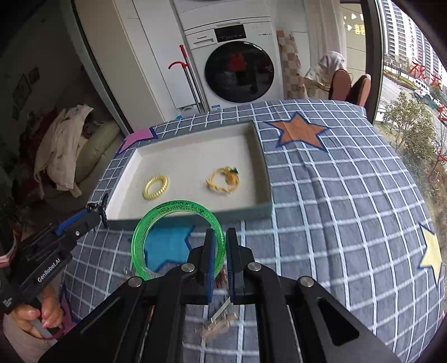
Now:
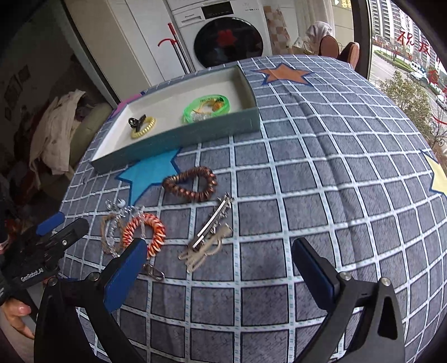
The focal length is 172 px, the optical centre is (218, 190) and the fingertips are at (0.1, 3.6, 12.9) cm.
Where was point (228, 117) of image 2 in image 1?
[243, 209]
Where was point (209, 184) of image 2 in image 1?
[221, 276]
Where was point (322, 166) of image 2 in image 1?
[321, 263]
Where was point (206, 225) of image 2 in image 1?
[218, 312]
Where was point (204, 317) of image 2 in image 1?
out of view
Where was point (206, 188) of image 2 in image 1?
[218, 279]
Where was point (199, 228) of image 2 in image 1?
[212, 312]
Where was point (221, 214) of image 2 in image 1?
[230, 305]
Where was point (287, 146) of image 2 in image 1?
[293, 239]
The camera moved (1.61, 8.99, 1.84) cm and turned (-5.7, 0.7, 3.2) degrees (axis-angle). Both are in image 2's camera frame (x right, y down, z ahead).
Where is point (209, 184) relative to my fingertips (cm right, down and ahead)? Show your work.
Match in image 1: (221, 276)
Lens distortion: too large to triangulate
Depth by eye ≈ 17.3 cm
Right of the camera = (x - centre x) × depth / focal length = (209 - 218) × 17.3 / 172 = -0.9 cm
Down from the camera = (y - centre y) × depth / focal length = (184 - 190) × 17.3 / 172 = -0.6 cm
From the fingertips = (right, down, depth) - fingertips = (-0.9, -0.6, 17.3) - (0.1, 3.6, 12.9) = (-1.0, -4.2, 4.4) cm
Between the fingers? no
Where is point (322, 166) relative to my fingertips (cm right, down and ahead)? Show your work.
Match in image 1: (321, 263)
Lens distortion: too large to triangulate
Depth by eye ≈ 16.0 cm
Right of the camera ≈ 11.2 cm
Down from the camera ≈ -2.7 cm
From the fingertips = (right, down, depth) - fingertips = (11.2, -2.7, 16.0) - (0.1, 3.6, 12.9) = (11.1, -6.3, 3.1) cm
Between the fingers? no
